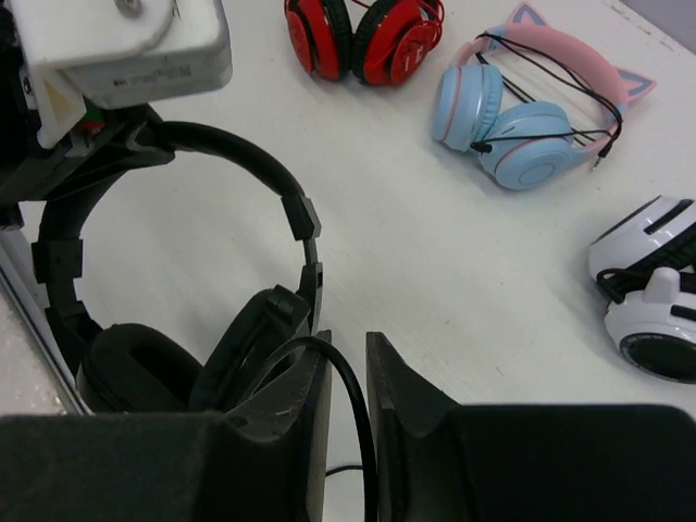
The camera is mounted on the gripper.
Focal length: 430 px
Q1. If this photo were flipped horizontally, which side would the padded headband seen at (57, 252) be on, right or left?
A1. right

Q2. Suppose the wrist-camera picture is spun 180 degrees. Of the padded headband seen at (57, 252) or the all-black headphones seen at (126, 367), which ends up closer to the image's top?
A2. the all-black headphones

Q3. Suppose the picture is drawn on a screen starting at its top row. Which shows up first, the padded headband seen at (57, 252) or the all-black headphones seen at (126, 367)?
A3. the padded headband

